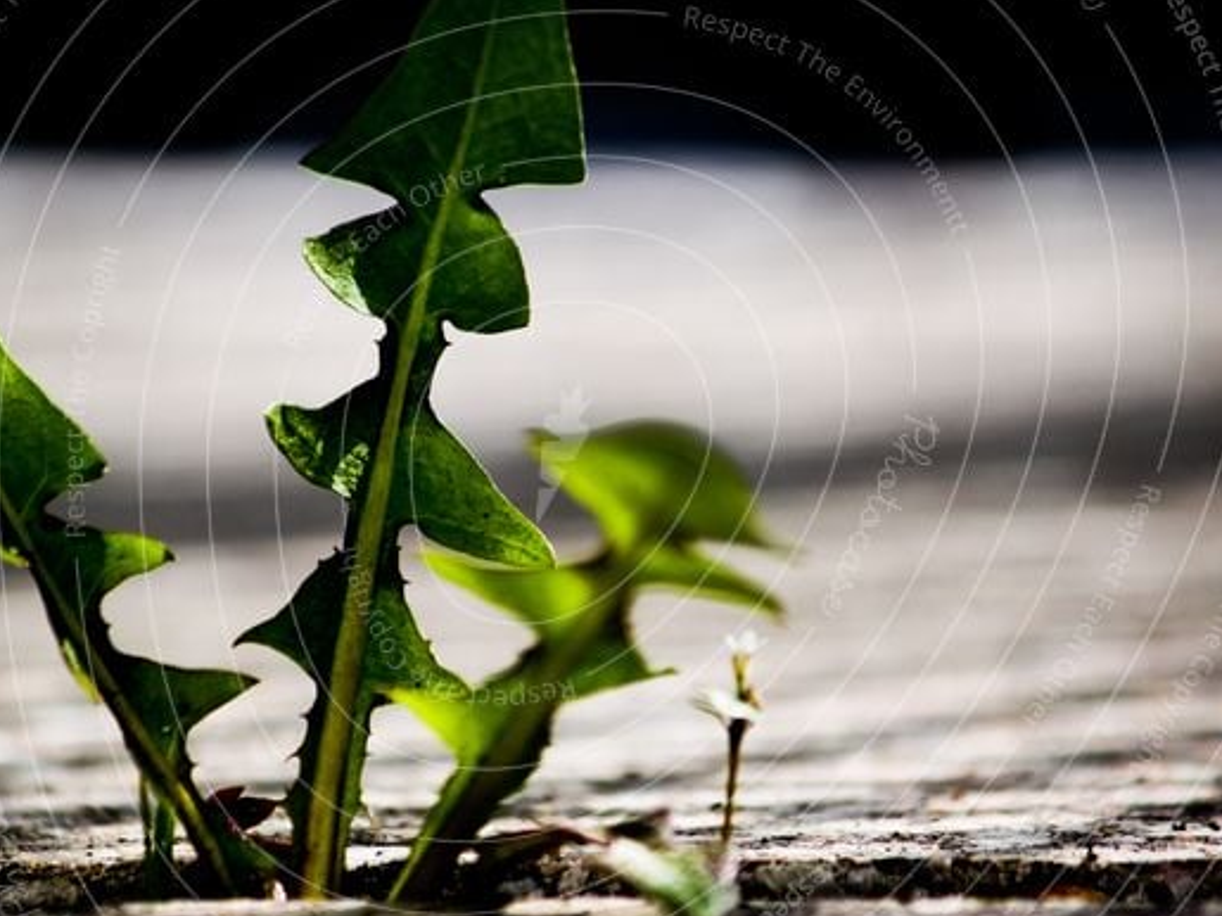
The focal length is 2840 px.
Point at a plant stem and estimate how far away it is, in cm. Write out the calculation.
Location: (361, 580)
Endpoints: (312, 893), (489, 32)
Size in pixels = √((489 − 312)² + (893 − 32)²) = 879 px
Actual size ≈ 7.8 cm
Distance from the camera = focal length × actual size ÷ size in pixels = 2840 × 7.8 ÷ 879 = 25.2 cm
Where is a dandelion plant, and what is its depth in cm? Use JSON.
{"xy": [378, 475], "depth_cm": 25.5}
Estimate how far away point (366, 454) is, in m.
0.256
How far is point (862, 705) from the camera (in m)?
0.313
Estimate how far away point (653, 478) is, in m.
0.252
